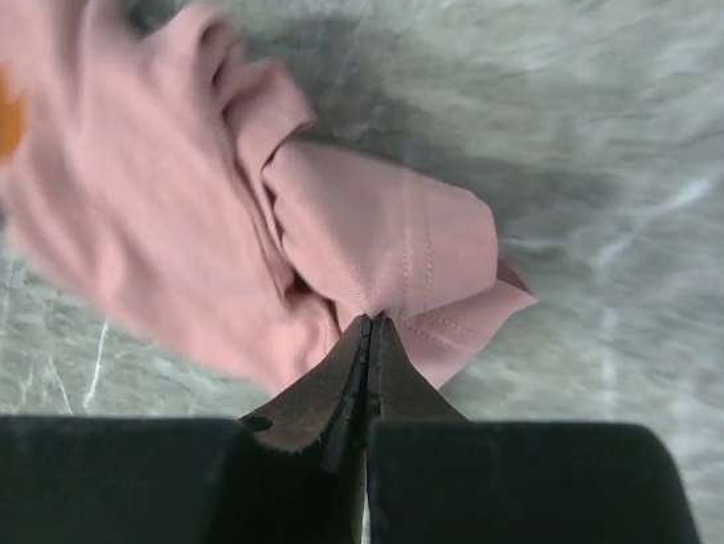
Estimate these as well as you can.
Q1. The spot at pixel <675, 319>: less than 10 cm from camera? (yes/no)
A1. no

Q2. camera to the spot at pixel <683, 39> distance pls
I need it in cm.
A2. 17.3 cm

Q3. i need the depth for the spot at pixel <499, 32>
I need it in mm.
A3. 192 mm

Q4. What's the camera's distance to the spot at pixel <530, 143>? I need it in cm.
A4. 20.7 cm

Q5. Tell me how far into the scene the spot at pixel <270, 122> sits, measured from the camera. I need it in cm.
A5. 20.7 cm

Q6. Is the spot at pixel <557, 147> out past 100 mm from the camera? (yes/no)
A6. yes

